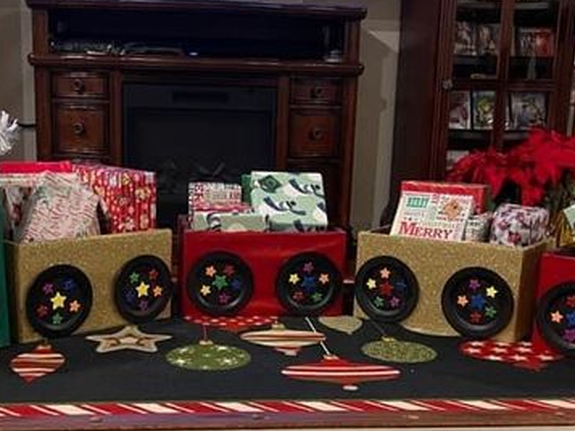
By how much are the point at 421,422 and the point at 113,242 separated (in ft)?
2.70

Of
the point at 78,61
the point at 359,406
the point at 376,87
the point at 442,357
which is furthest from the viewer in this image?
the point at 376,87

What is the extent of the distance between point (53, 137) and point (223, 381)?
77.1 inches

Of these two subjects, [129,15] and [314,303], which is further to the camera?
[129,15]

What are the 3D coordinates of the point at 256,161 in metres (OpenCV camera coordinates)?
(-0.12, -0.21, 3.59)

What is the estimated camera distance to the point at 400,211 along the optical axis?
2.15 metres

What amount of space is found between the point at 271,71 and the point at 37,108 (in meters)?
0.89

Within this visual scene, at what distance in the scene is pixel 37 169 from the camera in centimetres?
207

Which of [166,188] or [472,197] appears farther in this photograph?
[166,188]

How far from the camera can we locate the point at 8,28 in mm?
3695

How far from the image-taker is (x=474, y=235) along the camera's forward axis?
2.06m

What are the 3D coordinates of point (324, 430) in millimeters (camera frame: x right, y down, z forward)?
(64, 367, 1498)

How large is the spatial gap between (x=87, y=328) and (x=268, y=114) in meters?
1.74

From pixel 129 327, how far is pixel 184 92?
1601 millimetres

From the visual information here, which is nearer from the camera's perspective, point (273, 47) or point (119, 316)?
point (119, 316)

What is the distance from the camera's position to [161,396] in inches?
62.3

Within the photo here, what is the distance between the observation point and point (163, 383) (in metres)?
1.65

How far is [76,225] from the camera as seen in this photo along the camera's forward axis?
1980 millimetres

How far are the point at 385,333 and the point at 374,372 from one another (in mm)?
267

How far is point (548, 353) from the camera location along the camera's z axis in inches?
75.2

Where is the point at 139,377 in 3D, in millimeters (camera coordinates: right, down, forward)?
(-286, 312, 1685)

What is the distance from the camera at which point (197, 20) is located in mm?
3728

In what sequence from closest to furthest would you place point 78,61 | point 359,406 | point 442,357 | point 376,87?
point 359,406 → point 442,357 → point 78,61 → point 376,87
